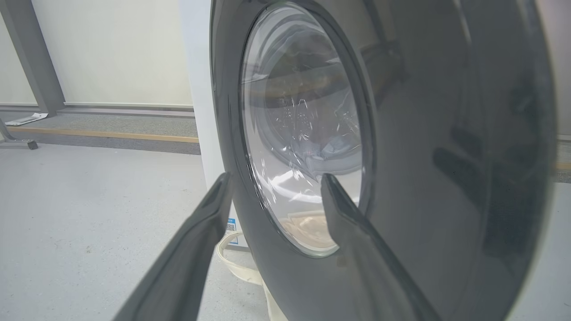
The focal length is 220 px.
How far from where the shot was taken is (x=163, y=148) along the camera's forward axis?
136.5 centimetres

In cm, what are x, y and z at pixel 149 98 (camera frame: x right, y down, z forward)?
(-87.9, -37.2, 141.4)

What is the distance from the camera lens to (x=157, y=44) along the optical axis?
122.9 cm

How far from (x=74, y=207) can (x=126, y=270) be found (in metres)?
0.504

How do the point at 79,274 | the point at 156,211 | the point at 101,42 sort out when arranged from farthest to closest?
the point at 101,42
the point at 156,211
the point at 79,274

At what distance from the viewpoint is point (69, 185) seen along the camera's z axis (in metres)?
1.052

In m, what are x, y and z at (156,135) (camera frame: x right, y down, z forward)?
(-0.778, -0.120, 1.331)

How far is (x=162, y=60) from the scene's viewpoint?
4.174 ft

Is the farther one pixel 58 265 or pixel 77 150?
pixel 77 150

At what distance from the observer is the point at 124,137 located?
4.514 ft

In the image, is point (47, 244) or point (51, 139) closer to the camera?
point (47, 244)

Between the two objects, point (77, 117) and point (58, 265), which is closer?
point (58, 265)

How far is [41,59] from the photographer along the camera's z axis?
50.13 inches

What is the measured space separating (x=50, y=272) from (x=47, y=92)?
52.58 inches

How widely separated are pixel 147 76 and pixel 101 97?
41.0 centimetres

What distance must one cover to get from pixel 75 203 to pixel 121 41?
3.023 feet

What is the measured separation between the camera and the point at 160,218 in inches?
34.02

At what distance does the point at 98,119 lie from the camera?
1.461m

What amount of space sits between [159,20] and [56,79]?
89.4 cm

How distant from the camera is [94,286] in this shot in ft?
1.992

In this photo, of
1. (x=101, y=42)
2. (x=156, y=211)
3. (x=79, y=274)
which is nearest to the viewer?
(x=79, y=274)

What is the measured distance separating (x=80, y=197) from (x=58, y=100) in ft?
3.105

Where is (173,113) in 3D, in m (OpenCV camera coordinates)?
(-0.718, -0.273, 1.421)
